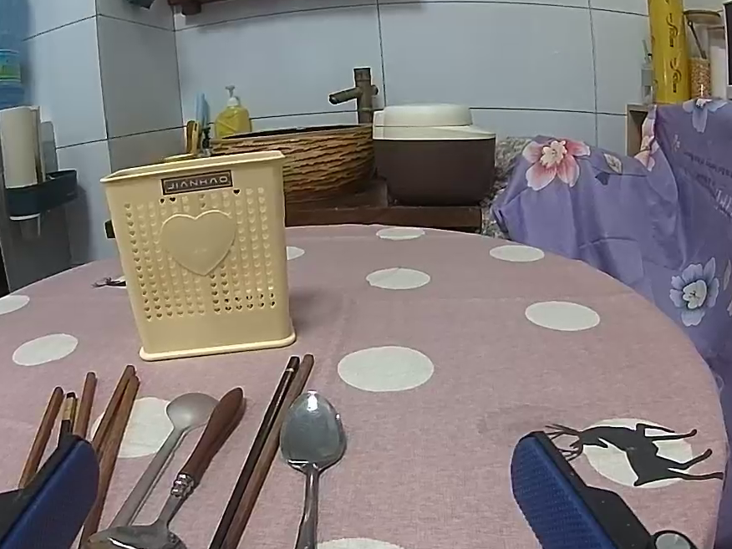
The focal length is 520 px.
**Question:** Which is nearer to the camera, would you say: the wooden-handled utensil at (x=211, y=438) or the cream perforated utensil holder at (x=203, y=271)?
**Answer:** Between the wooden-handled utensil at (x=211, y=438) and the cream perforated utensil holder at (x=203, y=271), the one more in the foreground is the wooden-handled utensil.

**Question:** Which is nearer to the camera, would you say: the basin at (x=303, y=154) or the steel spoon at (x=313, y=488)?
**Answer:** Between the basin at (x=303, y=154) and the steel spoon at (x=313, y=488), the one more in the foreground is the steel spoon.

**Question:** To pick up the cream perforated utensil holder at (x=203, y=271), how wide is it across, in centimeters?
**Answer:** From the image, the width of the cream perforated utensil holder at (x=203, y=271) is estimated at 13.1 centimeters.

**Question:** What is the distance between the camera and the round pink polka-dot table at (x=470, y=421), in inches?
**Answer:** The camera is separated from the round pink polka-dot table at (x=470, y=421) by 11.8 inches.

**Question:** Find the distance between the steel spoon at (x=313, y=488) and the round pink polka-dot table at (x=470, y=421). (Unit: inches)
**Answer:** The 3D distance between the steel spoon at (x=313, y=488) and the round pink polka-dot table at (x=470, y=421) comes to 4.3 inches.

